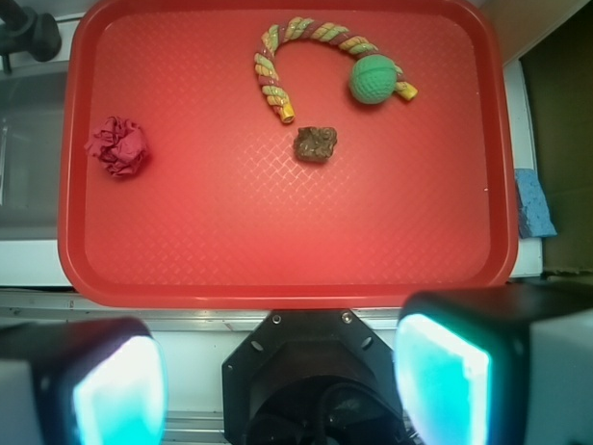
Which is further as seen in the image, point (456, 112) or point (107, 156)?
point (456, 112)

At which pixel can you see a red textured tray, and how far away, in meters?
(279,242), 0.290 meters

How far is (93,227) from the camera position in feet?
0.921

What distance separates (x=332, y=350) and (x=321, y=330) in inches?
1.11

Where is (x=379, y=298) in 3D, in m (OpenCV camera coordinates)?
(0.074, 0.067, 0.281)

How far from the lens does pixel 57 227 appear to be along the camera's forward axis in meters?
0.266

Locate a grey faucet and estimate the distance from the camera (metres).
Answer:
(25, 32), 0.260 metres

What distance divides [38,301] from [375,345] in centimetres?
31.6

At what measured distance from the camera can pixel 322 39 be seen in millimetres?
303

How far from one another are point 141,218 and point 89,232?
51mm

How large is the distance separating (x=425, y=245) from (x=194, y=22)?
12.16 inches

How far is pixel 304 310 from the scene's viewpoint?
276mm

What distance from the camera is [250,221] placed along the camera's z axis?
0.951 ft

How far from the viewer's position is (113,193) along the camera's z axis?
284mm

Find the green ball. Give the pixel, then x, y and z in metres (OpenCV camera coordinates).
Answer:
(371,78), at (0.064, -0.123, 0.272)

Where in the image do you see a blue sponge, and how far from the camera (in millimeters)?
[534, 202], 295 millimeters

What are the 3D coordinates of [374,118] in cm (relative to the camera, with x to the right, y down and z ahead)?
(7.5, -9.8, 30.3)

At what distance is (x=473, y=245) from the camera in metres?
0.300

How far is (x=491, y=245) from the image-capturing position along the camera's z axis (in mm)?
301

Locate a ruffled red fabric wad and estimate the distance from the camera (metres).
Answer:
(118, 146), 0.258 metres

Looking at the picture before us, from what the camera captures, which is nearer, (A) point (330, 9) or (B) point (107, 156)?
(B) point (107, 156)
